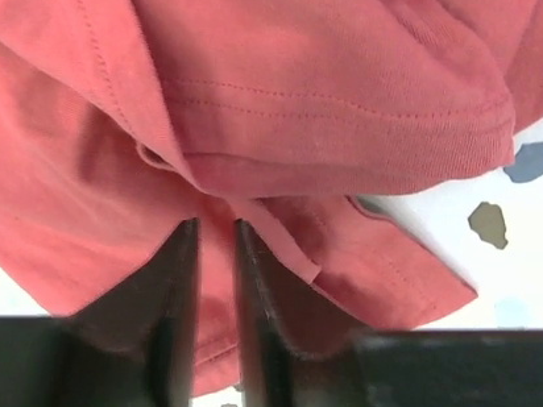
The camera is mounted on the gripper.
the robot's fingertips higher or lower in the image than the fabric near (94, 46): Lower.
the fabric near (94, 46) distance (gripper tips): 0.06m.
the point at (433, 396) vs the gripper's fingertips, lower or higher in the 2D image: Lower.
